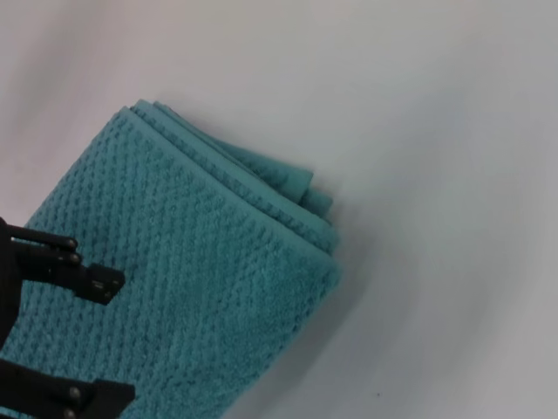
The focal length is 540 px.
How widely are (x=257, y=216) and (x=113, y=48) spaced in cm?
14.9

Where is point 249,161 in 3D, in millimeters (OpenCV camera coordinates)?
(-9, -25, 309)

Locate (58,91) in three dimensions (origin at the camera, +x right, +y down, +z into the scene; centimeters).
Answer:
(-12.9, -7.1, 34.2)

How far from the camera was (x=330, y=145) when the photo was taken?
12.08 inches

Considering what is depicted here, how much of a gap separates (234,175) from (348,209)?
2.57 inches

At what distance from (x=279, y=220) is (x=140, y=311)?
87 mm

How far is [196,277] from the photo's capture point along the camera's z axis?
28.5cm

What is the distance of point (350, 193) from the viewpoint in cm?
30.0

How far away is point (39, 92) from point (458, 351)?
28.9cm

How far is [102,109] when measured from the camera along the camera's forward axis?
335 mm

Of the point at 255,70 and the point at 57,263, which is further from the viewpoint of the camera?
the point at 255,70

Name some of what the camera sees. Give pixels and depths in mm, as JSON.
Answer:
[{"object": "table", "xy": [437, 131], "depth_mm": 298}, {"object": "towel", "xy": [200, 280], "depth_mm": 284}]

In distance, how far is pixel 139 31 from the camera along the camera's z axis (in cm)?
34.0

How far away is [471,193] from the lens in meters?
0.290

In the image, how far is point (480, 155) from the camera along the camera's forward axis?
29.2 cm

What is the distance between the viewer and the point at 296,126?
0.312 metres
